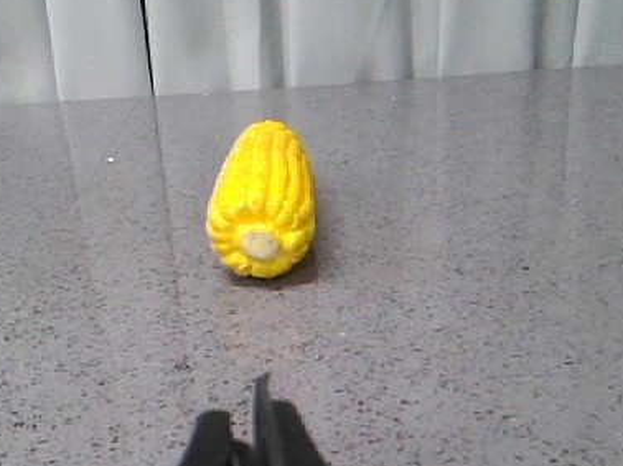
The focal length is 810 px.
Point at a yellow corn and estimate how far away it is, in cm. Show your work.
Position in the image: (262, 201)
Edge pixels: (211, 199), (313, 199)
Apparent size = 313 − 211 = 102 px
True size ≈ 4.8 cm
Depth = focal length × true size / apparent size = 810 × 4.8 / 102 = 38.1 cm
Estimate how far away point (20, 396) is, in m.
0.31
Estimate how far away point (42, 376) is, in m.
0.32
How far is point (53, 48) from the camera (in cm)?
75.2
